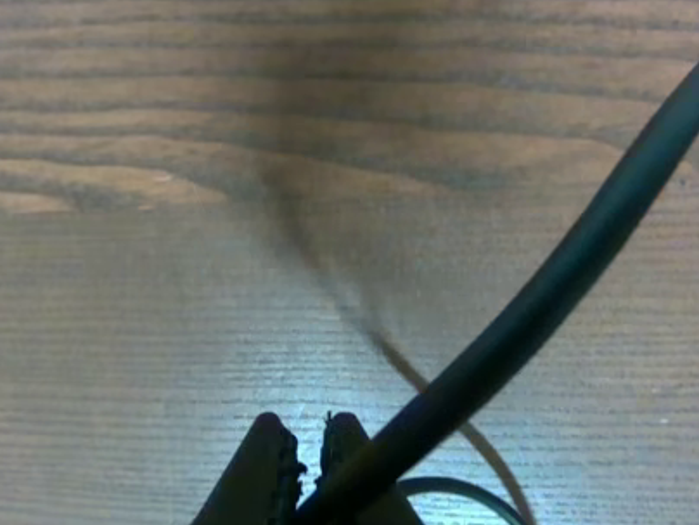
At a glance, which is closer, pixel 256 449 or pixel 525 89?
pixel 256 449

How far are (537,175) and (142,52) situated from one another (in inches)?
5.82

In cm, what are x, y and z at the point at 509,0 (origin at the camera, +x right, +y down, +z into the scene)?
(5.4, -9.0, 19.4)

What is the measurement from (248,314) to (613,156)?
137 mm

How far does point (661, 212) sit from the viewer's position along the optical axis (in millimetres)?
195

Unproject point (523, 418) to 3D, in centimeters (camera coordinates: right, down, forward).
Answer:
(6.0, 5.4, 20.0)

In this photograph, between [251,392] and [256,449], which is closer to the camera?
[256,449]

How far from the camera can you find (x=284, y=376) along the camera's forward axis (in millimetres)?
203

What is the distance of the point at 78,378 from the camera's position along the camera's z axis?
0.206 metres

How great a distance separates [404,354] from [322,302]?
0.034m

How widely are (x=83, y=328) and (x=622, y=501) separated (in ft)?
0.660

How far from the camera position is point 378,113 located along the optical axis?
7.77 inches

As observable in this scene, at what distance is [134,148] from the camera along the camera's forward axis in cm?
20.1

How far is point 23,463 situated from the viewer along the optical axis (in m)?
0.208

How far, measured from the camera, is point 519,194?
197 mm

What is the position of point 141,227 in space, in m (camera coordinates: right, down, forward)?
(-0.077, -0.013, 0.202)

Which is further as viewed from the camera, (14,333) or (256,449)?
(14,333)

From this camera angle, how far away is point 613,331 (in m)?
0.198

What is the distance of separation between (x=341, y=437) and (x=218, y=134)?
0.469 ft

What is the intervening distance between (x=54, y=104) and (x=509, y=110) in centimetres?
16.6

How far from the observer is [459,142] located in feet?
0.646
